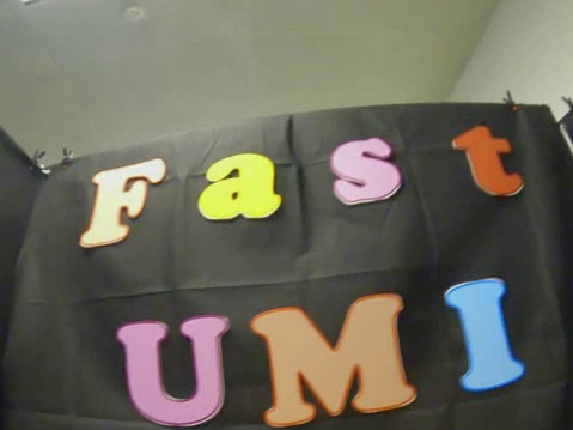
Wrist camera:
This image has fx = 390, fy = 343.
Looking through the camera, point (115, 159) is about 4 ft away.
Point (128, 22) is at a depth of 6 ft.
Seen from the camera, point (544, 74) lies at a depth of 4 ft.
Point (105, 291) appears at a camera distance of 3 ft.
